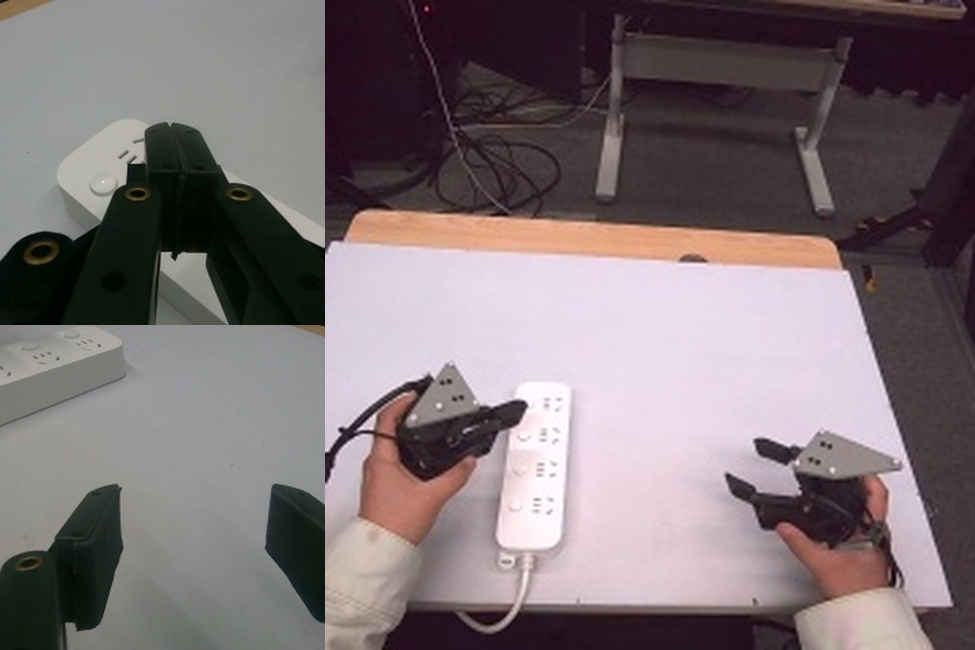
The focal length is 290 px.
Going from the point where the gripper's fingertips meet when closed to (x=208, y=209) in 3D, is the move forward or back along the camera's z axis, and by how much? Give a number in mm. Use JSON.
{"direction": "back", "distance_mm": 27}

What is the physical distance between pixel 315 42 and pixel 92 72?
239 millimetres

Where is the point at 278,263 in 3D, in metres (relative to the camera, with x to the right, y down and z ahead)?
(0.022, 0.019, 0.056)

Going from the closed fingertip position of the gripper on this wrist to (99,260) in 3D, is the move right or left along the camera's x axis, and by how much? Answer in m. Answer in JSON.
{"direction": "left", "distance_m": 0.017}

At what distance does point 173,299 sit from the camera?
0.143m

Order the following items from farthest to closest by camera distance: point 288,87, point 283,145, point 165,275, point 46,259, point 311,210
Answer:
point 288,87 > point 283,145 > point 311,210 > point 165,275 > point 46,259

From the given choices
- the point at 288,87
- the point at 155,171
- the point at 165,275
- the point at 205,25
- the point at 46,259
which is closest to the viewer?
the point at 46,259

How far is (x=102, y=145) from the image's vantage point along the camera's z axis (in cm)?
17.9

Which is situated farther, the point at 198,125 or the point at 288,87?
the point at 288,87

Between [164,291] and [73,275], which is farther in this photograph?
[164,291]

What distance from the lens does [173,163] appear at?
3.42 inches

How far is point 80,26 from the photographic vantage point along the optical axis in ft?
1.138

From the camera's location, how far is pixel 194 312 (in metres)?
0.134

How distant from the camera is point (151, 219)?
6.7cm

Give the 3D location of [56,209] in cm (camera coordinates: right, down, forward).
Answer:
(-6.8, 3.0, 18.5)

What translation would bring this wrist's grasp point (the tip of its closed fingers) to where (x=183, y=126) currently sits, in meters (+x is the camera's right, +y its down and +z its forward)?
(0.003, -0.016, 0.000)

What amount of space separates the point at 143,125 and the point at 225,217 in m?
0.129

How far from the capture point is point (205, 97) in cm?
26.1

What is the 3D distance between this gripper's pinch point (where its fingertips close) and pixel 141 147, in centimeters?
7.0

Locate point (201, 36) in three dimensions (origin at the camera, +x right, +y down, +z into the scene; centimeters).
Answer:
(4.3, -14.3, 33.3)

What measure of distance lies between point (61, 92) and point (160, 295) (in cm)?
19.6

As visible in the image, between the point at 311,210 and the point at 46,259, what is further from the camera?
the point at 311,210

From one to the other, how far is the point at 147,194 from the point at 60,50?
0.946 ft

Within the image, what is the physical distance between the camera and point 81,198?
0.506 ft

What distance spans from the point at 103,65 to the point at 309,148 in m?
0.202

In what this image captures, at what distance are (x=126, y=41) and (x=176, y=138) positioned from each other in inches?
10.26

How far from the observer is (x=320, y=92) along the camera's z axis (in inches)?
10.47
